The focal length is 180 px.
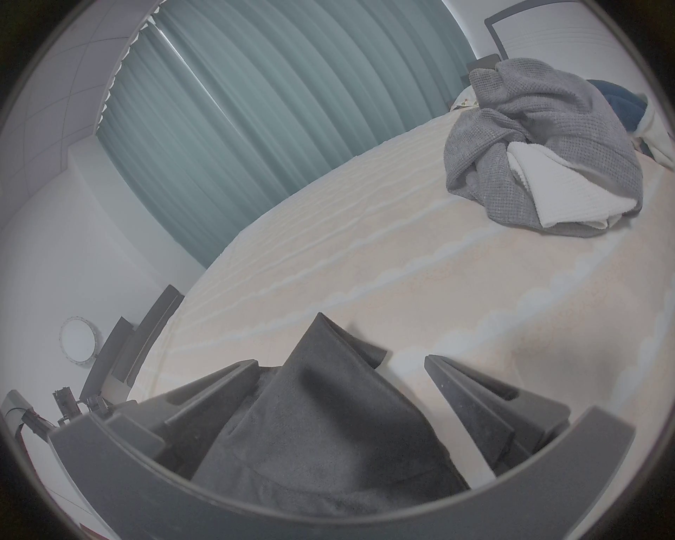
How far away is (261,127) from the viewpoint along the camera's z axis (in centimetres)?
98.3

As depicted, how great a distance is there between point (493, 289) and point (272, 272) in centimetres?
32.1

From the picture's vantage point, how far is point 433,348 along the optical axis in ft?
0.33

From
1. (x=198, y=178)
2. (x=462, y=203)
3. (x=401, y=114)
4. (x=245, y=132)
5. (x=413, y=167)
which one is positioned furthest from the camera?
(x=198, y=178)

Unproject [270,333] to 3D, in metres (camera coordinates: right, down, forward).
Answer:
(-0.078, 0.075, 0.200)

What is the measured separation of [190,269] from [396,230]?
2.61 m

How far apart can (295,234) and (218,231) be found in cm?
172.9

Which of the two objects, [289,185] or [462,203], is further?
[289,185]

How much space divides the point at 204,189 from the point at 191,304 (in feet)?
4.29

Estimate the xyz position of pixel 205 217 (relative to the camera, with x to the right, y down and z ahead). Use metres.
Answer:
(-1.331, -0.534, 1.549)

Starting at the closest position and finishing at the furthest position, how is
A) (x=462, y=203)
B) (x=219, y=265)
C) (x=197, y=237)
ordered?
(x=462, y=203) < (x=219, y=265) < (x=197, y=237)

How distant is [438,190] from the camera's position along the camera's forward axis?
215 mm

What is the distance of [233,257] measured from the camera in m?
0.68

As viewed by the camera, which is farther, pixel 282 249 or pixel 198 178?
pixel 198 178

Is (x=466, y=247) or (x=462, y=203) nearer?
(x=466, y=247)

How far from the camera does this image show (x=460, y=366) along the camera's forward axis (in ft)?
0.27

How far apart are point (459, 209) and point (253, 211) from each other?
1.62m

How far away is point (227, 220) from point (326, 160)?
1.10m

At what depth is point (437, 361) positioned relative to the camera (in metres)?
0.08

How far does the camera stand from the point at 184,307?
64.5 cm

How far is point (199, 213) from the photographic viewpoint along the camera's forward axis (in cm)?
152.4

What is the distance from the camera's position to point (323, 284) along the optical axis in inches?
8.26

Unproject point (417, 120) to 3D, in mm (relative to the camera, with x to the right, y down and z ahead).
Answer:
(491, -915, 858)
